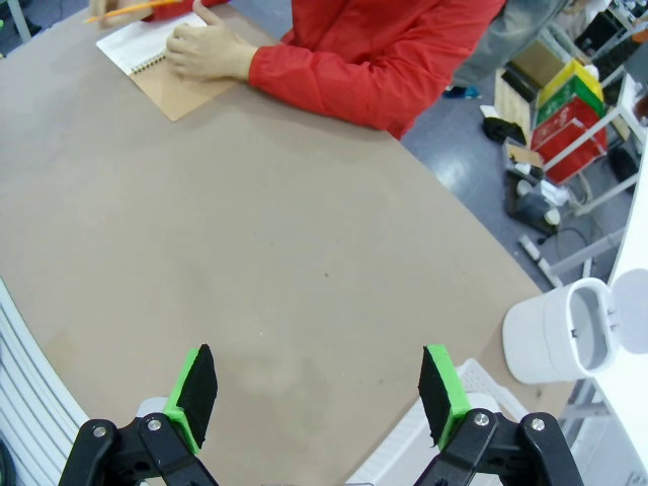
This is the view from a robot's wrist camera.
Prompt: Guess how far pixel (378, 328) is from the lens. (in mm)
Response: It's 463mm away.

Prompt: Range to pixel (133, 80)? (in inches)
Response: Pixel (133, 80) sits about 19.7in away.

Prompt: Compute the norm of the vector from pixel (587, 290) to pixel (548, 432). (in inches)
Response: It comes to 18.4in.

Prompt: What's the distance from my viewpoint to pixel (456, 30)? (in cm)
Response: 46.1cm from the camera.

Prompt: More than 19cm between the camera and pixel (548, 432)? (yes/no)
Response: No

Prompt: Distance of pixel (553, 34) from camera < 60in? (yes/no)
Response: No

